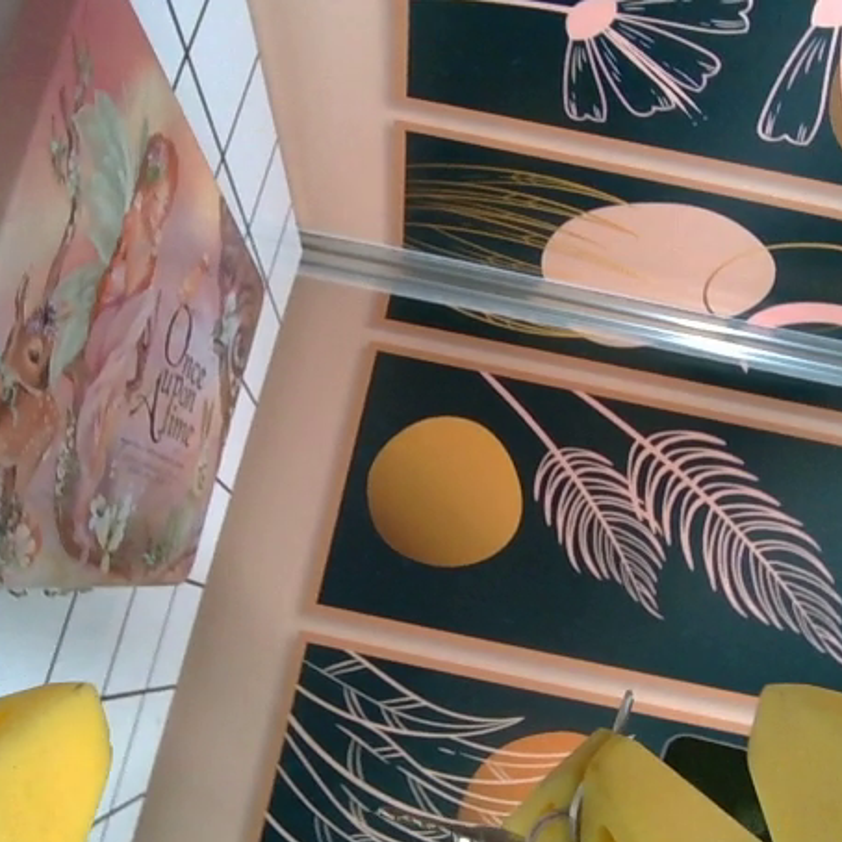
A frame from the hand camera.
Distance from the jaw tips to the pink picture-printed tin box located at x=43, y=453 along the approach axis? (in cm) 13.2 cm.
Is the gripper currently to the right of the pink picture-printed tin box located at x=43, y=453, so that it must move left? Yes.
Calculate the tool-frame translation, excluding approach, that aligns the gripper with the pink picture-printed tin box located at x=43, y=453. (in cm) 11.8 cm to the left / 2.9 cm down.
